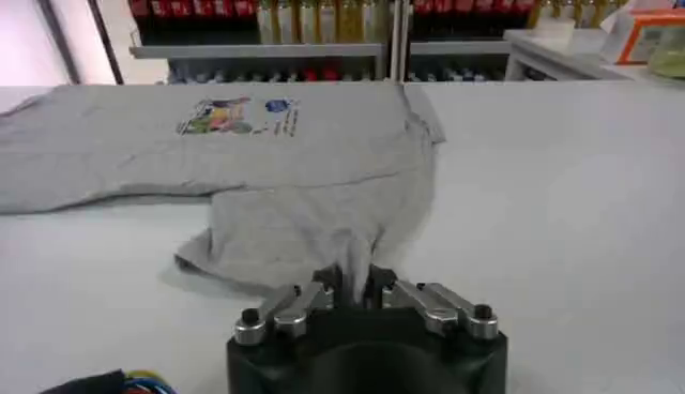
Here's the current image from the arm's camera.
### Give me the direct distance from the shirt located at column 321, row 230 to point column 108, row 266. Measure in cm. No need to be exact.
approx. 15 centimetres

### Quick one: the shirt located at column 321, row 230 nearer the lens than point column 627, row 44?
yes

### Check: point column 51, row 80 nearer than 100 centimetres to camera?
no

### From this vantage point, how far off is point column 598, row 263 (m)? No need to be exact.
approx. 0.24 metres

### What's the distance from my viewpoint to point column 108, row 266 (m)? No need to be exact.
approx. 0.24 metres

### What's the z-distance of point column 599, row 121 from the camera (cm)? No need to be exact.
approx. 46 centimetres

